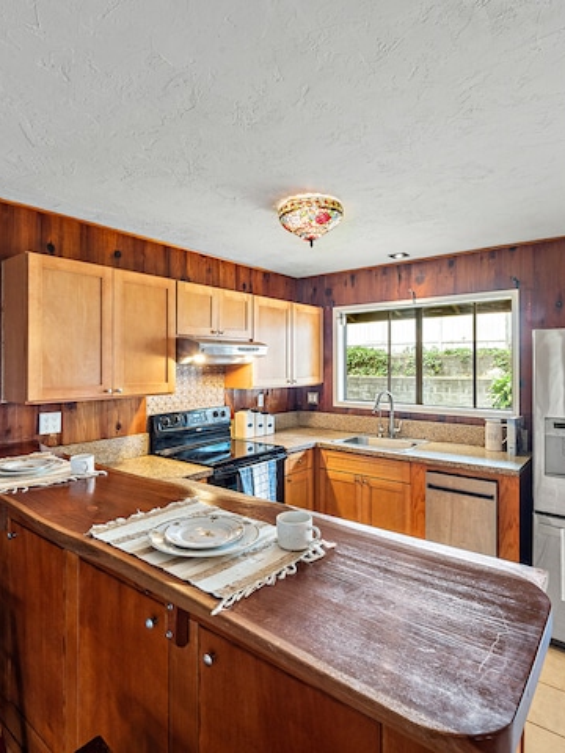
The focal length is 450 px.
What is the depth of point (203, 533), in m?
1.25
